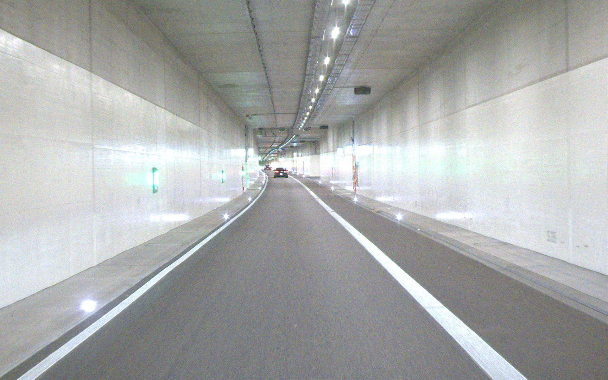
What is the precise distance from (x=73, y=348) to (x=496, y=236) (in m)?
16.3

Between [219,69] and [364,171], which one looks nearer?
[219,69]

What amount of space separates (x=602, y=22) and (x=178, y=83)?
1421cm

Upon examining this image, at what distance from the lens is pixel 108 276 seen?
1561 centimetres

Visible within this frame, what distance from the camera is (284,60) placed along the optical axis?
33.4 metres

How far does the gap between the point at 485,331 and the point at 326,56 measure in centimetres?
2101

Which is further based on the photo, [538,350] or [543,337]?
[543,337]

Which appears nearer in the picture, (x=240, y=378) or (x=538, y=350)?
(x=240, y=378)

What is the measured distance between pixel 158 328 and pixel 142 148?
11.0 m

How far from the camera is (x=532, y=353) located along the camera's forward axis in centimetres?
945

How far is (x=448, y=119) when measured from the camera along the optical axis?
1252 inches

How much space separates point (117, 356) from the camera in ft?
29.8

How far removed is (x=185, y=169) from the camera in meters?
29.1

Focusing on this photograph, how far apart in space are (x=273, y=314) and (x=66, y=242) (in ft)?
12.8

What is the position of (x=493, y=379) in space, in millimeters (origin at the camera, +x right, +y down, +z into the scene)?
(1440, 1444, 8177)

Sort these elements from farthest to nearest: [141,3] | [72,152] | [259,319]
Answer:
[141,3]
[72,152]
[259,319]

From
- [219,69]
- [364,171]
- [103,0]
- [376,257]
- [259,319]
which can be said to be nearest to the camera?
[259,319]

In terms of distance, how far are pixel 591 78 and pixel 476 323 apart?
6.44 meters

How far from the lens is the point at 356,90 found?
4637cm

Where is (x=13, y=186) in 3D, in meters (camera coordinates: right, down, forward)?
(-3.15, 0.01, 11.85)

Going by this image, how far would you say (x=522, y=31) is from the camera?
21.2 m

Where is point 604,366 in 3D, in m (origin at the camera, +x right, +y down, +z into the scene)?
(2.45, 1.45, 8.78)

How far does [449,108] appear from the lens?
31.7m
